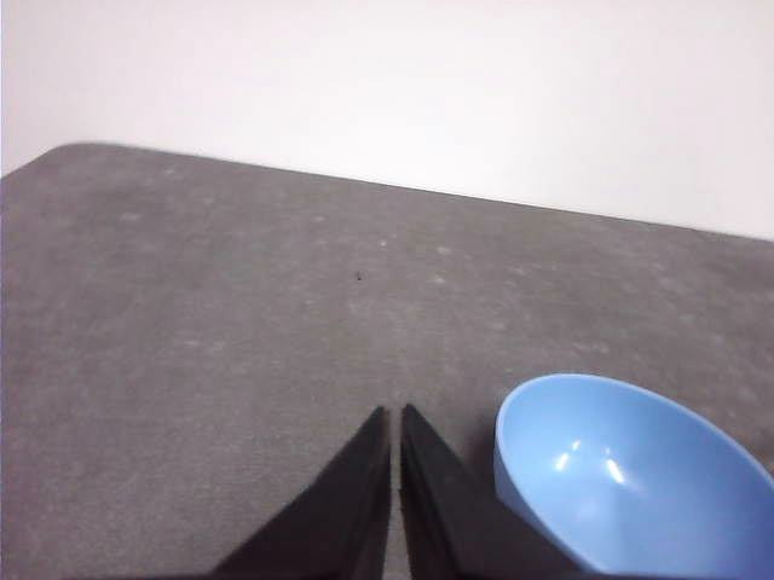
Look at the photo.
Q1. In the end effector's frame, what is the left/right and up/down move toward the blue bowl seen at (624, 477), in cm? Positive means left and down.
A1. [-12.8, 13.8]

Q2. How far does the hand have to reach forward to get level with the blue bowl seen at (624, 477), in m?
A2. 0.151

